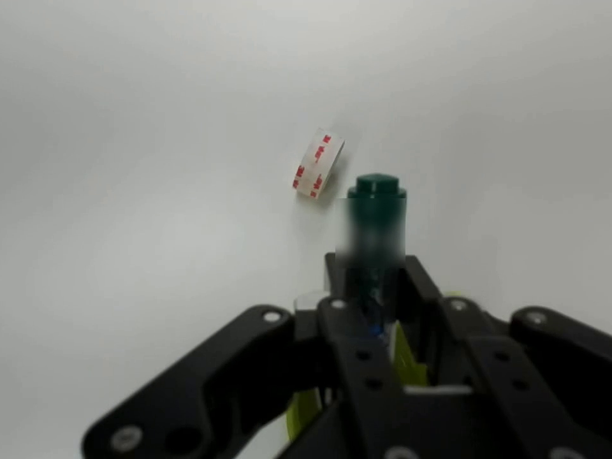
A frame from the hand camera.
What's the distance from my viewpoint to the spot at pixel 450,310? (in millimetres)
127
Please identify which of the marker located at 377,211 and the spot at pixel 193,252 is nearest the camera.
marker located at 377,211
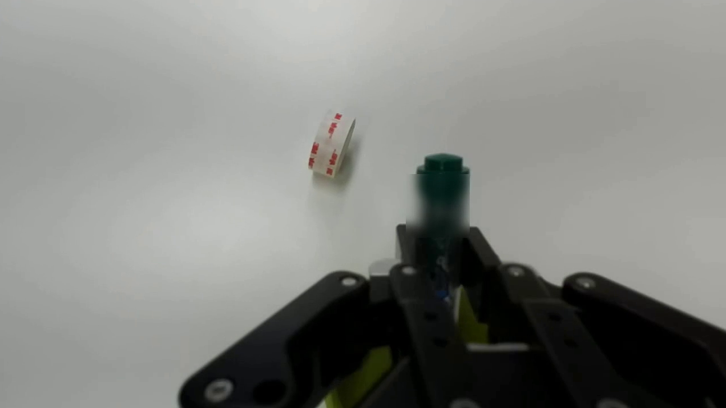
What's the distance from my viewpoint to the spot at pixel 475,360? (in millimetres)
90
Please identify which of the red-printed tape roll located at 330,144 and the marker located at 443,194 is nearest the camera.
marker
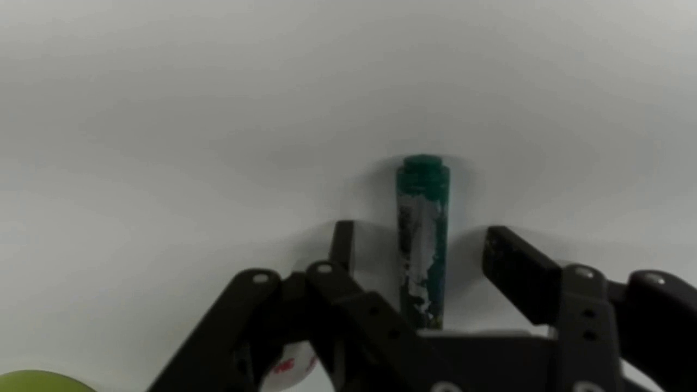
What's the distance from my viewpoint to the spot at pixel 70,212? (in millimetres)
165
